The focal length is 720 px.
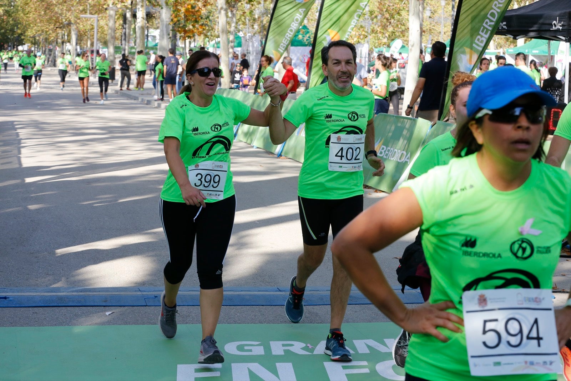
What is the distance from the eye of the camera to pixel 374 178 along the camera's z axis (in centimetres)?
1081

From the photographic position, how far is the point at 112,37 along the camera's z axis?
50344 millimetres

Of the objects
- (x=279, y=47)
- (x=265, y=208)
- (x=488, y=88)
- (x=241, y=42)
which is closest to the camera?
(x=488, y=88)

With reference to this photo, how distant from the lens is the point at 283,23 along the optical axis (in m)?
17.2

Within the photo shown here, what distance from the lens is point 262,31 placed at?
49406mm

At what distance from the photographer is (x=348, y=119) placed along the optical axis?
16.4 feet

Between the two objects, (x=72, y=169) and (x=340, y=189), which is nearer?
(x=340, y=189)

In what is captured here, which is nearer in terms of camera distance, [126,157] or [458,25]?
[458,25]

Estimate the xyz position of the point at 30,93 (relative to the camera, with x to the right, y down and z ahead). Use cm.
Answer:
(-1136, -430, 3188)

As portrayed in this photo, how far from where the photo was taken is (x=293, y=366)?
14.9ft

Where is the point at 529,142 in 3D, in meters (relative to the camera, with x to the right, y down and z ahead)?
(0.69, -0.14, 2.02)

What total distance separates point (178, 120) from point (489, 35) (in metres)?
7.66

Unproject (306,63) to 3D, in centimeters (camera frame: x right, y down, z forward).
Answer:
(96, -575, 3244)

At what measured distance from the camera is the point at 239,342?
194 inches

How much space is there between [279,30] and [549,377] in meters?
15.9

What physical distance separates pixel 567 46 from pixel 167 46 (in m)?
19.9

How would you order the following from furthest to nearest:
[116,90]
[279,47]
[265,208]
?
[116,90] > [279,47] > [265,208]

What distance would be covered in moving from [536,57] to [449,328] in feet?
149

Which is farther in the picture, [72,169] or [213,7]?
[213,7]

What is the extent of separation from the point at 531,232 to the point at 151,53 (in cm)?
6501

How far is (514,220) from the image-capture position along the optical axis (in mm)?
2119

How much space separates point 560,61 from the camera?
27469 millimetres

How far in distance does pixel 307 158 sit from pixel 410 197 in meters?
2.91
